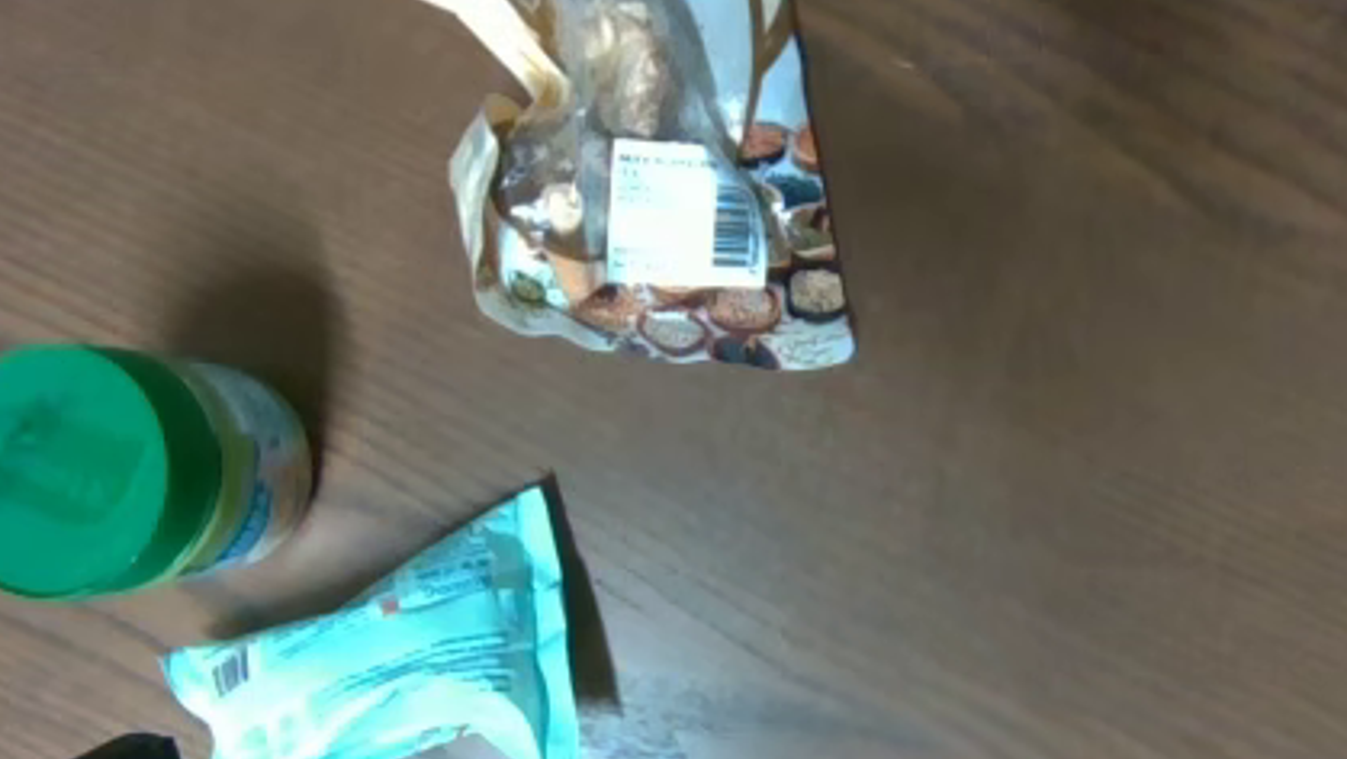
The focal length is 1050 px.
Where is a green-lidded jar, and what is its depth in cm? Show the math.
Pixel: (123, 461)
Endpoints: (122, 352), (122, 590)
Size in the image = 590 - 352 = 238 px
Real size ~ 6.0 cm
Distance from the camera = focal length * real size / size in the image = 1050 * 6.0 / 238 = 26.5 cm
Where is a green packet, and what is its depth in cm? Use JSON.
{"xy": [432, 664], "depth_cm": 28.9}
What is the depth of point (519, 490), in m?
0.334
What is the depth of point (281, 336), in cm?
34.4
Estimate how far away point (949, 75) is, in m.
0.326
